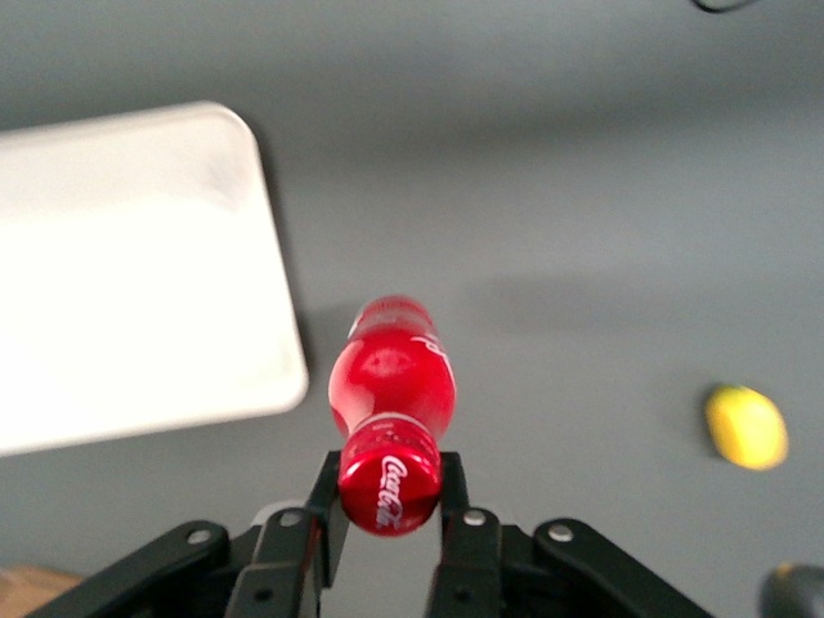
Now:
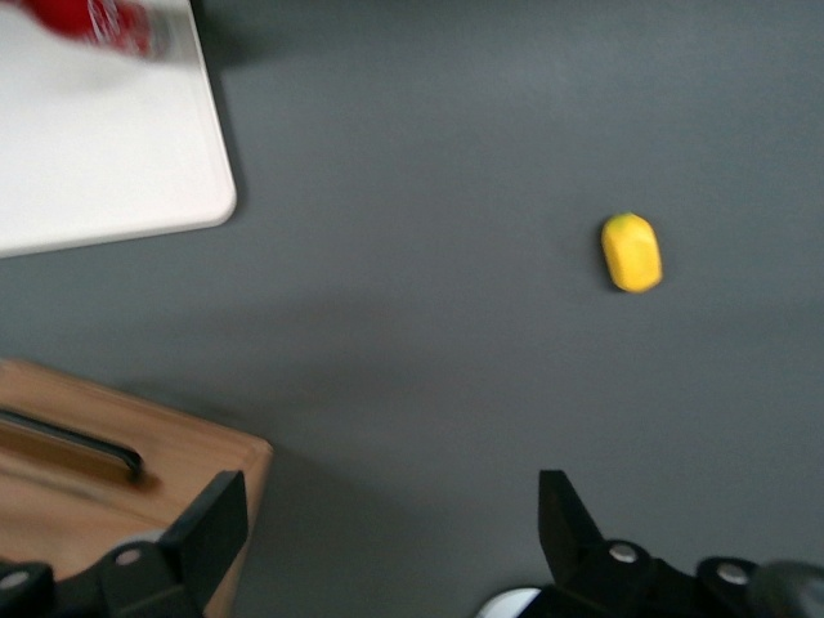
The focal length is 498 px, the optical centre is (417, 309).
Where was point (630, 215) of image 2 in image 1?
[741, 386]
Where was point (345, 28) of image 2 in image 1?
[436, 197]
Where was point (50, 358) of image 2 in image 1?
[65, 558]
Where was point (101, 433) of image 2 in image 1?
out of view
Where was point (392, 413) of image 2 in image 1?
hidden
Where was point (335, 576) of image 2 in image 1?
out of view
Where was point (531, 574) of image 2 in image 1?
out of view
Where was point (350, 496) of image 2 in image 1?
out of view
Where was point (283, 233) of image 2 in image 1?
hidden
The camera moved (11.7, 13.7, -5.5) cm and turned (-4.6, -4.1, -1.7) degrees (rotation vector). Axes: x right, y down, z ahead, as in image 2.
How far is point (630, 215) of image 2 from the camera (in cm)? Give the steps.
In image 1: (741, 386)
Lens distortion: small
Corrected for the turn = (741, 386) rotated by (4.6, 4.1, 1.7) degrees = (789, 359)
Parallax in x = 789 - 630 = 159 px
Pixels from centre = 789 - 417 = 372 px
Depth = (focal length * move right - pixels from centre * move ahead) / parallax = (498 * 11.7 - 372 * (-5.5)) / 159 = (5826.6 - (-2046)) / 159 = 7872.6 / 159 = 49.5 cm
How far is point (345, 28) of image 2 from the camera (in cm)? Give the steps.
In image 1: (436, 197)
Lens distortion: small
Corrected for the turn = (436, 197) rotated by (4.6, 4.1, 1.7) degrees = (477, 155)
Parallax in x = 477 - 345 = 132 px
Pixels from centre = 477 - 417 = 60 px
Depth = (focal length * move right - pixels from centre * move ahead) / parallax = (498 * 11.7 - 60 * (-5.5)) / 132 = (5826.6 - (-330)) / 132 = 6156.6 / 132 = 46.6 cm
